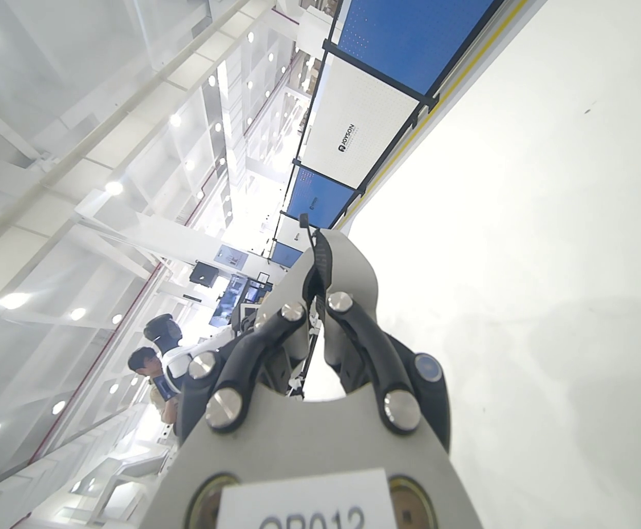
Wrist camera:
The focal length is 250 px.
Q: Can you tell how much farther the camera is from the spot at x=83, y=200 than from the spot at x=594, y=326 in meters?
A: Around 3.74 m, I think.
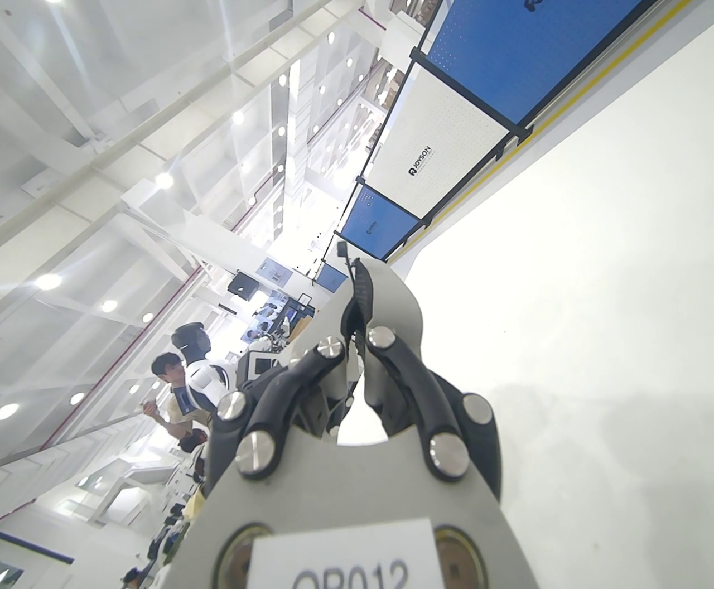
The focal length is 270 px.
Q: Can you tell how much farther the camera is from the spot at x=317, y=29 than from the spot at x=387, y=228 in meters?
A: Around 2.59 m, I think.
